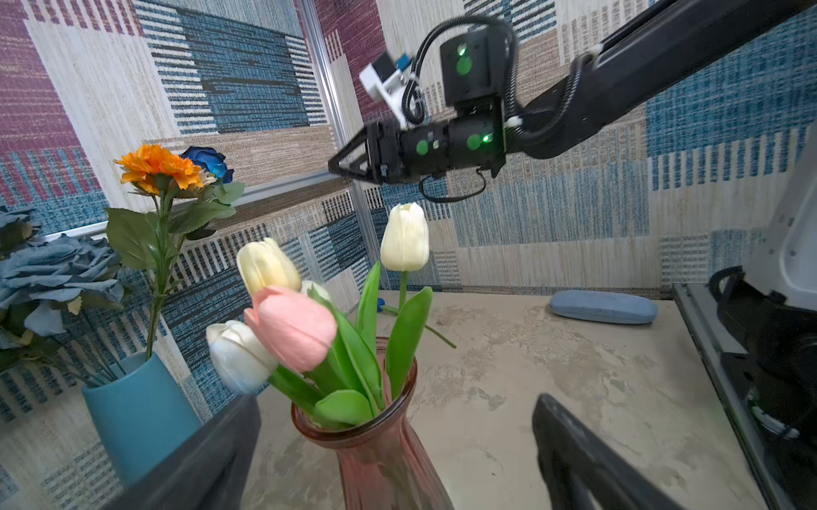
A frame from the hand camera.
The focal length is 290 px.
Input: Splitting the photo into two halves along a vertical line through the gripper, is the blue vase missing from the left or right part?
Output: Right.
Input: To stop the pink tulip at 293,324 from being pushed sideways into the blue vase, which side of the pink tulip at 293,324 should a stopper go on, left or right, as the camera sees it?
Output: Left.
Input: For someone facing the lens head-on, which arm, left or right, would have to reach across their body to touch the white tulip at 245,365?
Output: Left.
Input: In a y-up frame laid over the photo, is the y component of the offset vector from the blue vase toward the pink tulip at 293,324 negative or positive?
Output: Positive.
Input: In a NumPy image array indexed as img[row, col] with row 0 at the top, is the row index of the blue vase smaller than that of the pink tulip at 293,324?
Output: No.
